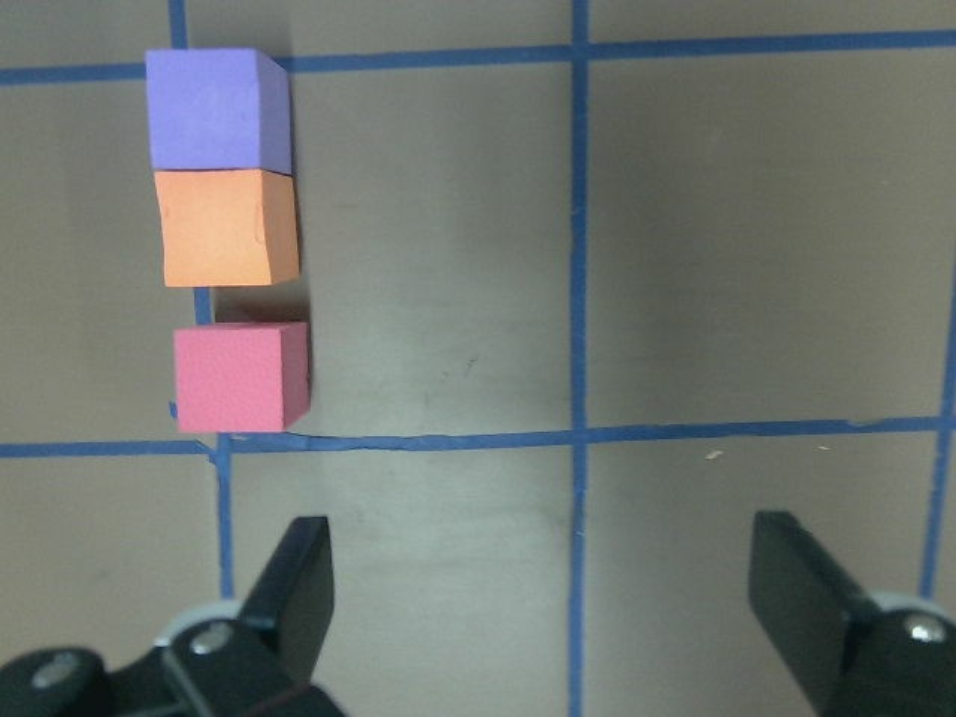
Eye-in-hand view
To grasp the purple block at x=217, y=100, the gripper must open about 74 millimeters.
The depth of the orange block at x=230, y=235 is 373 millimeters.
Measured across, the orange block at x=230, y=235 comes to 73 millimeters.
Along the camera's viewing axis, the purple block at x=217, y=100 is 359 millimeters out.
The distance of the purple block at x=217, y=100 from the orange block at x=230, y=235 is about 68 millimeters.
